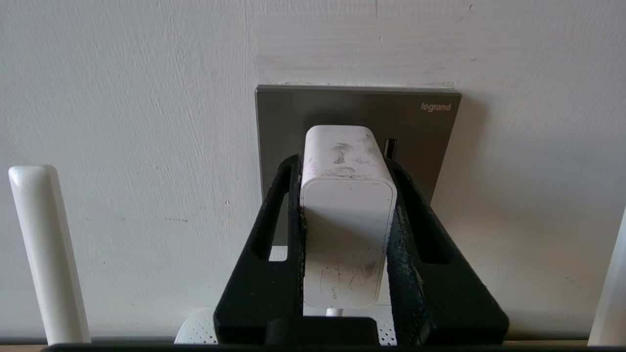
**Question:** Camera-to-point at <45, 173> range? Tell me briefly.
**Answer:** That's 11.3cm.

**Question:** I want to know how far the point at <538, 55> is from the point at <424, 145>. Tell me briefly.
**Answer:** I'd say 6.3cm.

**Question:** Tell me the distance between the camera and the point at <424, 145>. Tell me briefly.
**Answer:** Estimated at 14.8cm.

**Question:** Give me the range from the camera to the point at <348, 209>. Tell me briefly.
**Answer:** Looks like 10.1cm.

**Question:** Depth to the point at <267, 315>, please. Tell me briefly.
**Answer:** Maybe 6.7cm.

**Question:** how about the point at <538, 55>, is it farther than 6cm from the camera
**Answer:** yes

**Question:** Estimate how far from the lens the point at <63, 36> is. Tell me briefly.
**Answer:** I'd say 13.0cm.

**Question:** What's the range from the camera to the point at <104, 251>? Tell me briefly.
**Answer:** 19.3cm from the camera.

